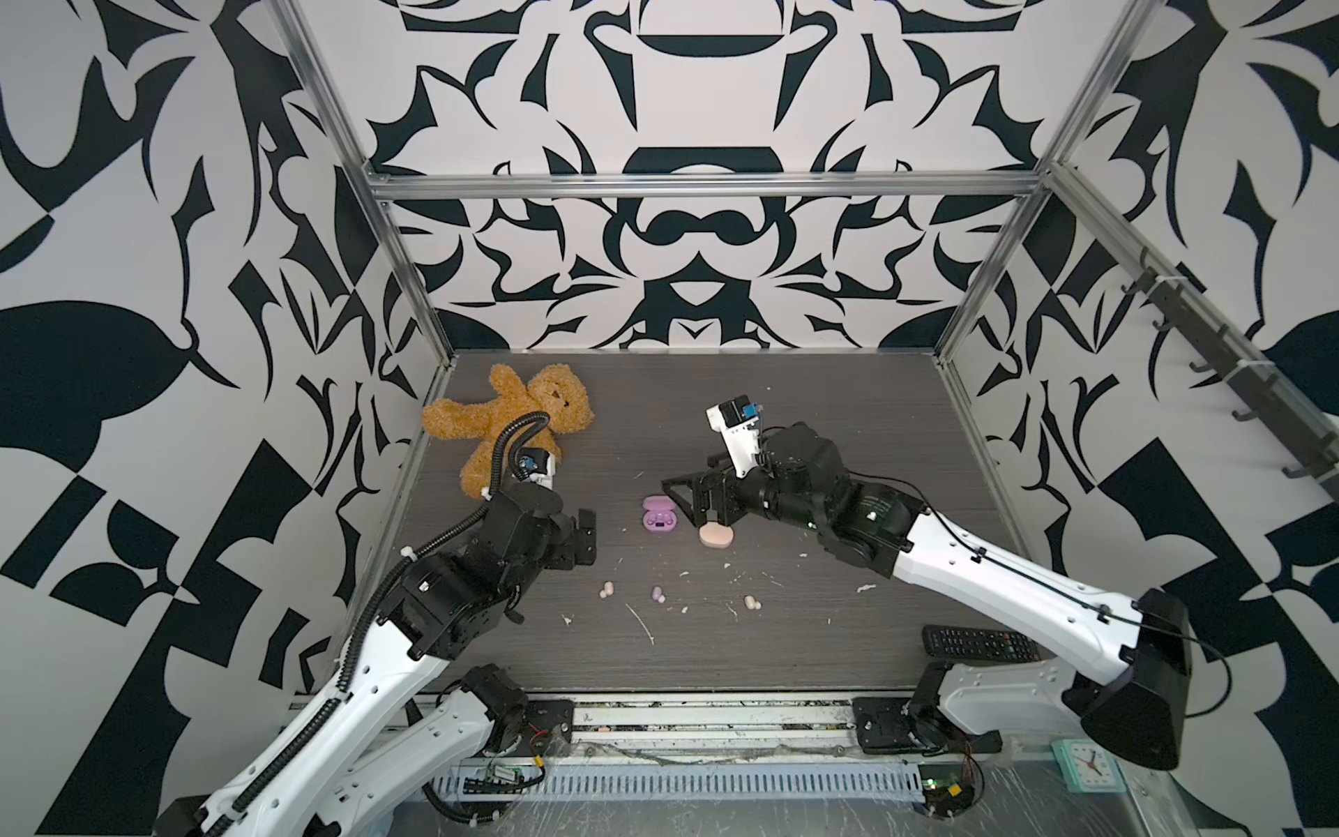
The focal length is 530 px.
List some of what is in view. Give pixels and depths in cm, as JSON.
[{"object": "white cable duct", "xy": [563, 779], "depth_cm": 71.7}, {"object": "aluminium frame corner post", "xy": [981, 291], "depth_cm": 112.8}]
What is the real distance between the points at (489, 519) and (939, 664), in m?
0.599
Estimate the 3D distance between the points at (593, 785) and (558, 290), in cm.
89.3
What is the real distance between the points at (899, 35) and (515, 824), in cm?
123.1
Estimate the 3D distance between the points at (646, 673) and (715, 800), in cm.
18.3
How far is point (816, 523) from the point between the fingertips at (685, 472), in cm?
21.6
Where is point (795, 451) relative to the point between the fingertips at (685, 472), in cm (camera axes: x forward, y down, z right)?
-18.5, -4.3, 10.5
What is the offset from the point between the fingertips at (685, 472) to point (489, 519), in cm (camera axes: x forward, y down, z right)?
-20.7, 2.0, -19.4
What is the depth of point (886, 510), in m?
0.528
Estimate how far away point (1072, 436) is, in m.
0.893
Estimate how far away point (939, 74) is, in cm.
83.5
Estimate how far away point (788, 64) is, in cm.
82.0
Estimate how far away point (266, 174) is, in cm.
74.1
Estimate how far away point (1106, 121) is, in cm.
83.3
